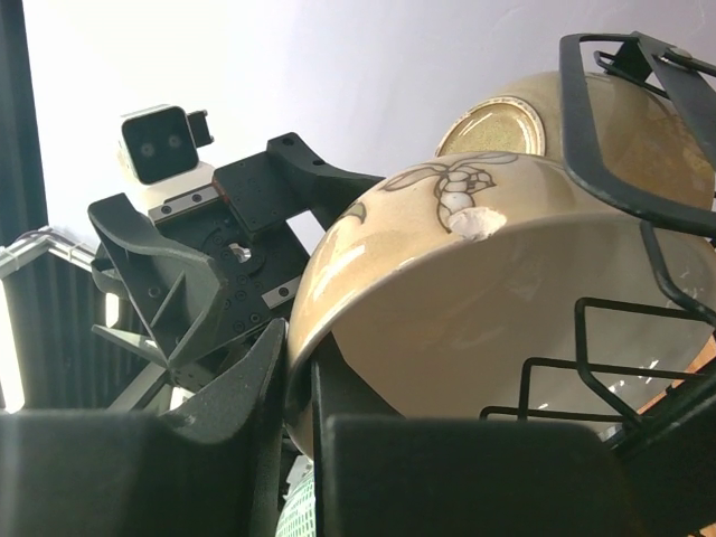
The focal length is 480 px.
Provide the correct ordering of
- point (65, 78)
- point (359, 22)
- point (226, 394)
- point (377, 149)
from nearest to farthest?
point (226, 394)
point (359, 22)
point (377, 149)
point (65, 78)

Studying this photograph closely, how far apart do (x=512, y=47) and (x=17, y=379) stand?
2.894 metres

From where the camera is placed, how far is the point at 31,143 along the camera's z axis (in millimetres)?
1992

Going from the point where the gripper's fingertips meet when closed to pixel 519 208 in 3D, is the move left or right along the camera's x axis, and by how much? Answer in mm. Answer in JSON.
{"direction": "right", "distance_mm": 51}

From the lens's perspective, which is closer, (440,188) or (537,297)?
(440,188)

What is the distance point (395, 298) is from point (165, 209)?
17.2cm

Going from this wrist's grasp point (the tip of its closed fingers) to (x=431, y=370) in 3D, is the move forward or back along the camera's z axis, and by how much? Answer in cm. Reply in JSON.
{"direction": "forward", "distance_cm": 4.2}

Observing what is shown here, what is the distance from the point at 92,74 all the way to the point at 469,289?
0.720m

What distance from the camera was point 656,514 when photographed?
0.293 ft

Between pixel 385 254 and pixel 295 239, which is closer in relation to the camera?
pixel 385 254

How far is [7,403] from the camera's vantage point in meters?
2.443

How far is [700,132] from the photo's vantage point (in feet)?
0.391

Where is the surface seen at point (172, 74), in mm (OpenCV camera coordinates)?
(-256, -269, 644)

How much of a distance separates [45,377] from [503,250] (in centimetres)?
325.4

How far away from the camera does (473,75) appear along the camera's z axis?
1.802ft

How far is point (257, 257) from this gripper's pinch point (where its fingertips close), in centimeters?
15.0

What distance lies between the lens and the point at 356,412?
0.258ft

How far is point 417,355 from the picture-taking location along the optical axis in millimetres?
189

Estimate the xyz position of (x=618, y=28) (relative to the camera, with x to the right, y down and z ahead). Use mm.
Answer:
(254, -236, 487)

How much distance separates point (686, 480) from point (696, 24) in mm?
535

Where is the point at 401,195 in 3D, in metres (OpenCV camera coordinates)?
(0.010, -0.018, 0.121)

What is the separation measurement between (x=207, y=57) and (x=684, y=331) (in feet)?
2.062

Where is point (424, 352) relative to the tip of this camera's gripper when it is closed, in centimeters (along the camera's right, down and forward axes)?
(4.3, 1.4, 4.1)

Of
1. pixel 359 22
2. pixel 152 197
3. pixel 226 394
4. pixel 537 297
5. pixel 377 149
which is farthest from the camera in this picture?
pixel 377 149

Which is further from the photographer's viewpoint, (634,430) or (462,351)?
(462,351)

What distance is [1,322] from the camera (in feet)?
7.189

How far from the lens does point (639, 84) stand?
0.204 meters
